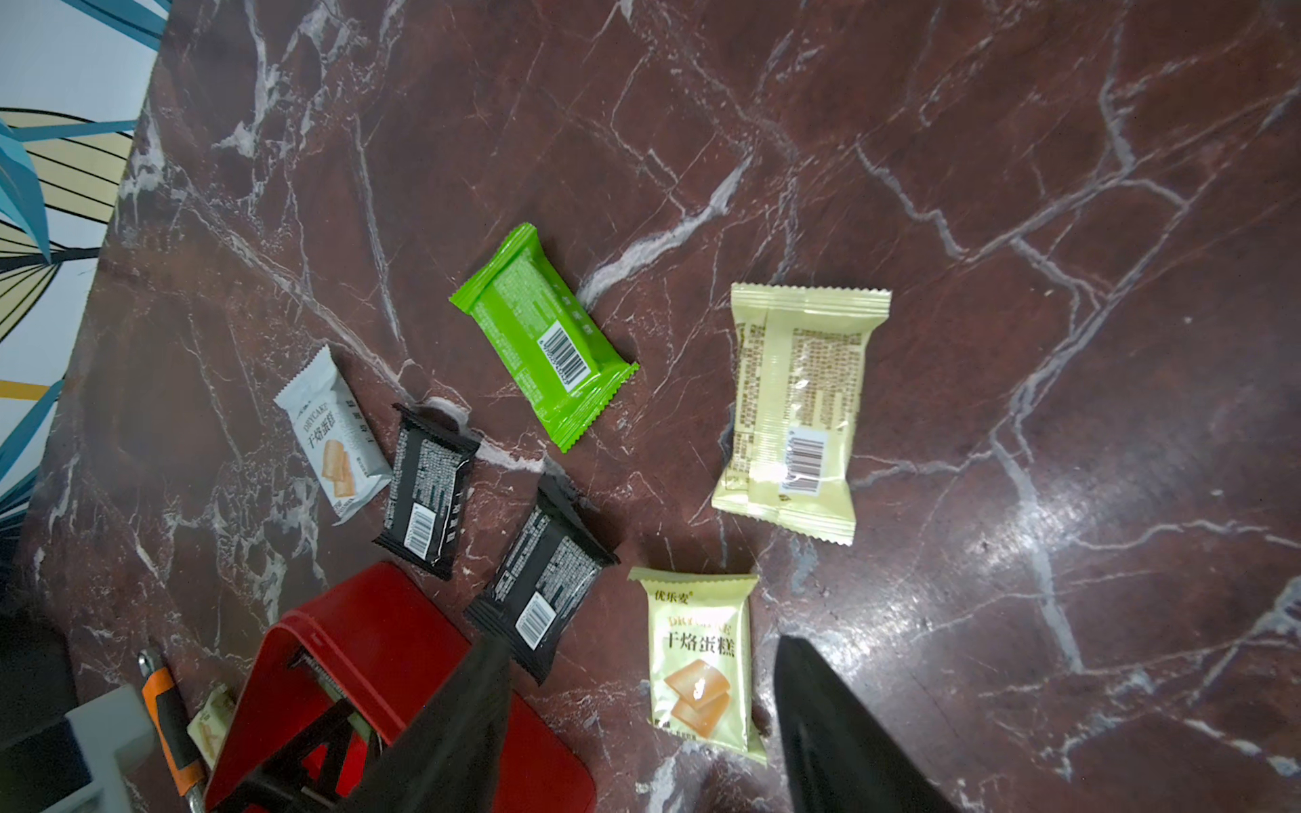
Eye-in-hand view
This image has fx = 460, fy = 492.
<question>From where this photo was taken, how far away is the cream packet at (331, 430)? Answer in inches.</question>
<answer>10.3 in</answer>
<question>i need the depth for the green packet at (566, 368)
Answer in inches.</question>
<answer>7.9 in</answer>
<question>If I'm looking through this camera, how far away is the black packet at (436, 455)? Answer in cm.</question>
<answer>23.7 cm</answer>
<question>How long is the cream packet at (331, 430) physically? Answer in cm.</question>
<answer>8.5 cm</answer>
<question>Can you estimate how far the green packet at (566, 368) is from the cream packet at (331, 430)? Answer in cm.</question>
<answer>15.8 cm</answer>
